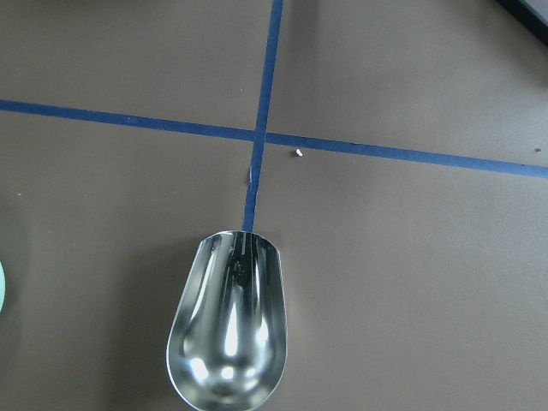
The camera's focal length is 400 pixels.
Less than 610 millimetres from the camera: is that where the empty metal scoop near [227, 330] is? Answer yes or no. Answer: yes
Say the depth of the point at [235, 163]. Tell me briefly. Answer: 369 millimetres or so.
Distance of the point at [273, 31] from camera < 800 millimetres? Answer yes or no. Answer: yes
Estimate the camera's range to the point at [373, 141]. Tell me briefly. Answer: Close to 369 millimetres.
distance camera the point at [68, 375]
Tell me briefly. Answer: 360 millimetres or so.
